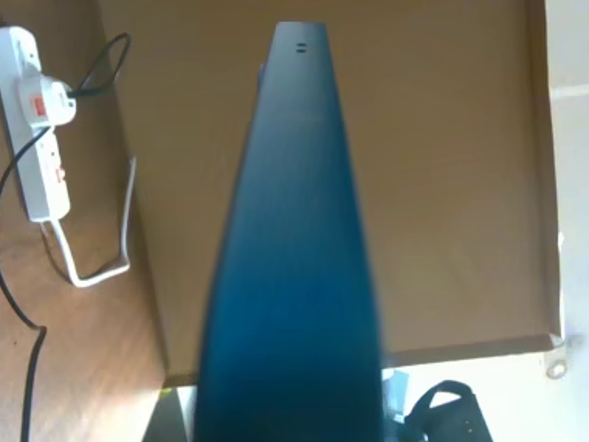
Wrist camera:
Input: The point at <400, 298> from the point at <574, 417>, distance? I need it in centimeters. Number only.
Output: 256.1
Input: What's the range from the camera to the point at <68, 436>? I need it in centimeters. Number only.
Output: 57.8
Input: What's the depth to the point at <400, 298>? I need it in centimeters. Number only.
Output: 98.1
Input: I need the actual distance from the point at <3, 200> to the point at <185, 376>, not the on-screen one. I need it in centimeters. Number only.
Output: 61.9
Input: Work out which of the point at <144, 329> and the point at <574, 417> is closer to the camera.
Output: point at <144, 329>
